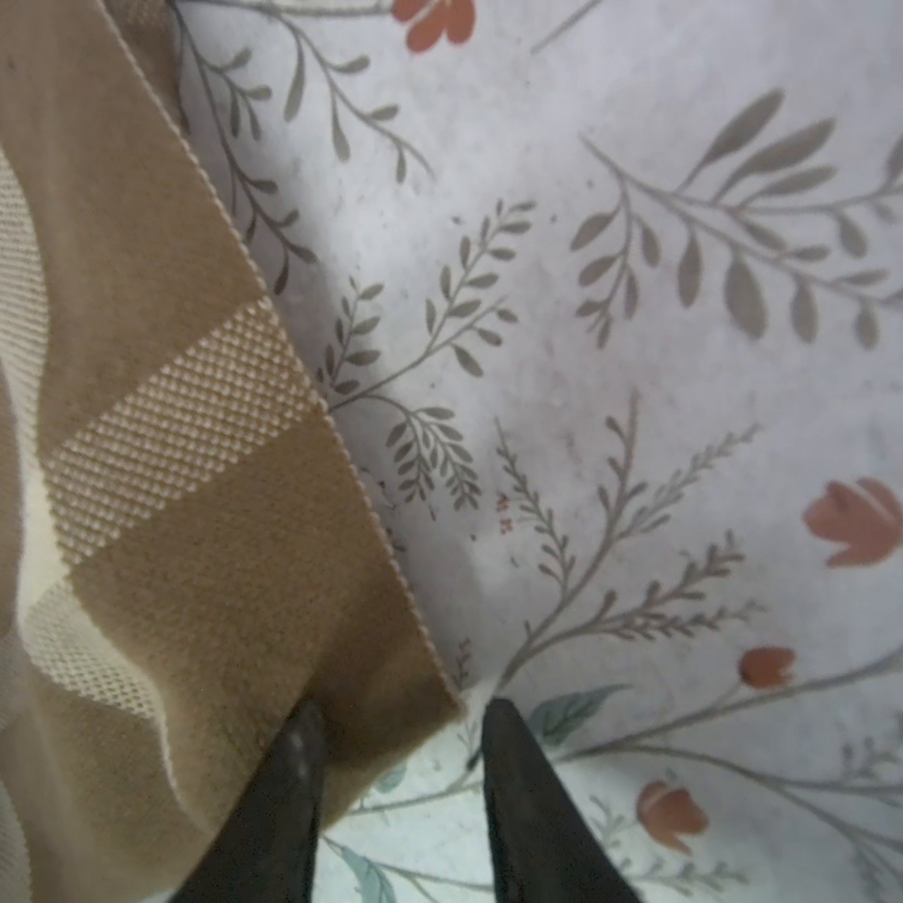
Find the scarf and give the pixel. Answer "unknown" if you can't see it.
(154, 545)
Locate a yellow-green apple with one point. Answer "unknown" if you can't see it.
unknown
